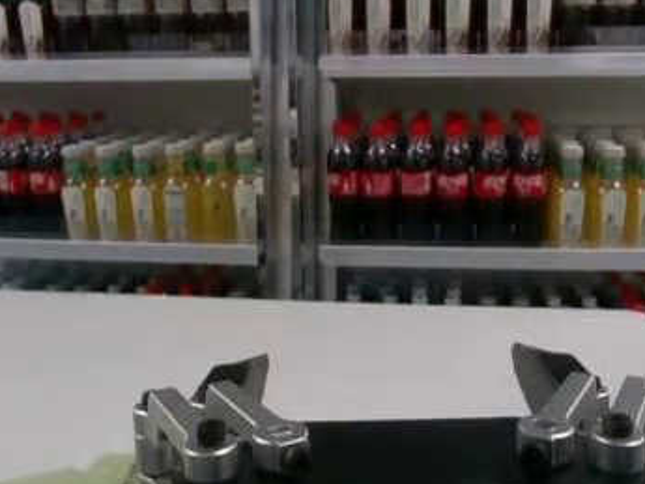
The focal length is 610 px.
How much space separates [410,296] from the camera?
135.4cm

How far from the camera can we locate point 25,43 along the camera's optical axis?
1290mm

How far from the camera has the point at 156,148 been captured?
4.193 feet

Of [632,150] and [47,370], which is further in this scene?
[632,150]

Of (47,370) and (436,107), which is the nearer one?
(47,370)

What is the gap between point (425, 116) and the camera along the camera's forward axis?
50.69 inches

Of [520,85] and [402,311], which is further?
[520,85]

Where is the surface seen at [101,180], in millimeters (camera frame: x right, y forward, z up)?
(-441, 1274, 125)

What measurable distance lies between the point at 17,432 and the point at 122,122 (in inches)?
48.40

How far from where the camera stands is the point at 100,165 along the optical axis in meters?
1.269

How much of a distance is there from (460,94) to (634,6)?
41.7 cm

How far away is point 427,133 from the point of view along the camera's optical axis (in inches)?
45.55

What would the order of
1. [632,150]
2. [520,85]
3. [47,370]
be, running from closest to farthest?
[47,370], [632,150], [520,85]

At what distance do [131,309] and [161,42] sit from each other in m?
0.739

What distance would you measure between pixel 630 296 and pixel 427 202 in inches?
18.05

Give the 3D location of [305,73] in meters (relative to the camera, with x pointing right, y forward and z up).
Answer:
(-0.028, 1.120, 0.308)

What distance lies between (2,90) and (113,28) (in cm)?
51.3

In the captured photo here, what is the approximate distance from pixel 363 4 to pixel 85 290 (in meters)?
0.887

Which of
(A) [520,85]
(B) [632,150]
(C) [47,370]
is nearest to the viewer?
(C) [47,370]

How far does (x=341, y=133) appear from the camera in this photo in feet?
3.822

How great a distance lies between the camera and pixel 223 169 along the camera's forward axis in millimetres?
1244

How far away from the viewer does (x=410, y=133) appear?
1169 millimetres

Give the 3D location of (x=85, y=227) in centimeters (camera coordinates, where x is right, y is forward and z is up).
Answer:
(-48.1, 129.8, 3.1)
